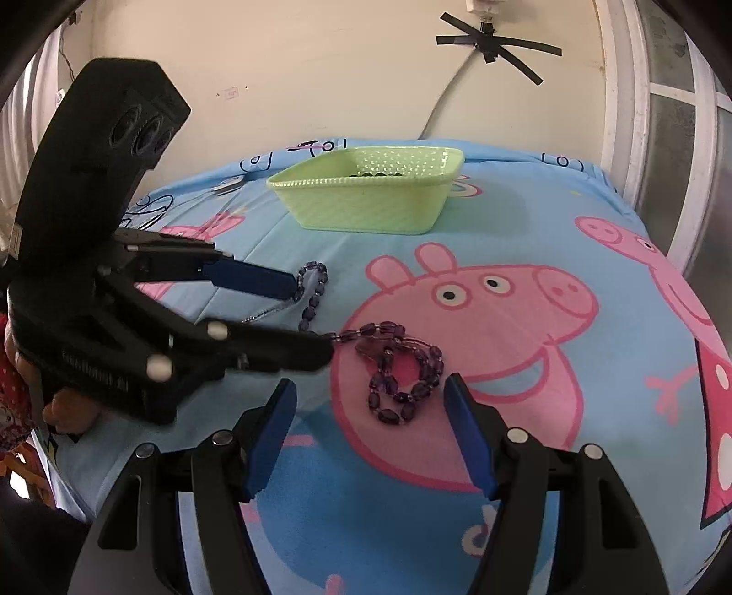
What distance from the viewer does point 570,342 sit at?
12.6cm

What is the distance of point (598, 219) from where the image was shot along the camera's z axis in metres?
0.231

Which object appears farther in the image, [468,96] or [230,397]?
[468,96]

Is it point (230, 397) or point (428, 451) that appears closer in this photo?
point (428, 451)

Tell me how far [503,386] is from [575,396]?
40 millimetres

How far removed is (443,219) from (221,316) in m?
0.202

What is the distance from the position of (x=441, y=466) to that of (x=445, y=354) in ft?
0.184

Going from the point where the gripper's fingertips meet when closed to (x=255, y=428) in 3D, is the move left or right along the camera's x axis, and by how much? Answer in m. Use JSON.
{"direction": "left", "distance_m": 0.037}

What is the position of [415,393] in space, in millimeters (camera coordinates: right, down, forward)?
(21, 36, 122)

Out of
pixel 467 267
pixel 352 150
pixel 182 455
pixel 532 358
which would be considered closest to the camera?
pixel 182 455

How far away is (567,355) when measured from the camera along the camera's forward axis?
12.1cm

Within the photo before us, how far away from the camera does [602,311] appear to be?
13.6 cm

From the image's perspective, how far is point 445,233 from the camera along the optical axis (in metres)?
0.221

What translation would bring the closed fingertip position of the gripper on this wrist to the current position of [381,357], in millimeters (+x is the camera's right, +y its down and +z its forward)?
(6, -14, 10)

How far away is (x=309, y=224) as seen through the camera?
9.82 inches

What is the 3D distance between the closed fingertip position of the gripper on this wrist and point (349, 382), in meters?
0.011

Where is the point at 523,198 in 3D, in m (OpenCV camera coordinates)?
(0.182, -0.134, 0.275)

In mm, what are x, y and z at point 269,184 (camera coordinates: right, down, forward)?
(-86, -113, 218)

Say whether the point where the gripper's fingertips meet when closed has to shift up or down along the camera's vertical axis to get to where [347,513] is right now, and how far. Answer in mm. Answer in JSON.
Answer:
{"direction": "down", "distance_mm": 40}

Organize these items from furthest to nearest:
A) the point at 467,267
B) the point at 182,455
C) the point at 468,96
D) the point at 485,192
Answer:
the point at 468,96
the point at 485,192
the point at 467,267
the point at 182,455

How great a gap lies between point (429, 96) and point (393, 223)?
35.1 centimetres

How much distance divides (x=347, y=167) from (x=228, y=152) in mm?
370

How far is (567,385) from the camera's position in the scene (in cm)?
11.0

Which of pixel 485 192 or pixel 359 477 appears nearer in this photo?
pixel 359 477

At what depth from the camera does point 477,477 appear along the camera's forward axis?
72mm

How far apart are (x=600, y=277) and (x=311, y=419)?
8.67 inches

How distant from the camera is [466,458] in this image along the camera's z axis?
0.276 ft
